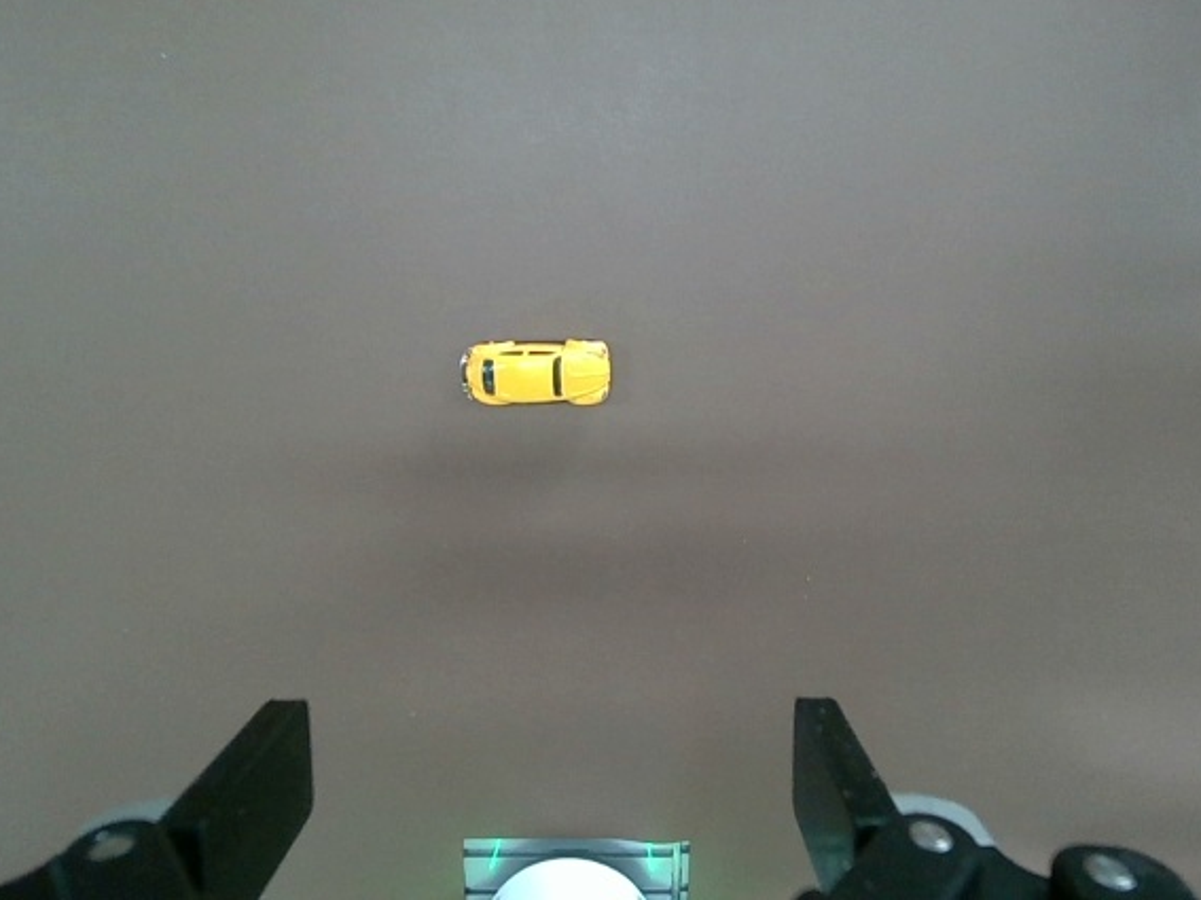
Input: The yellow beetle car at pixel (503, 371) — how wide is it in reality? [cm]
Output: 4.5 cm wide.
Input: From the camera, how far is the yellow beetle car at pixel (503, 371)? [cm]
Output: Around 58.9 cm.
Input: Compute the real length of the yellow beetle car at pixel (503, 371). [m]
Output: I'd put the yellow beetle car at pixel (503, 371) at 0.109 m.
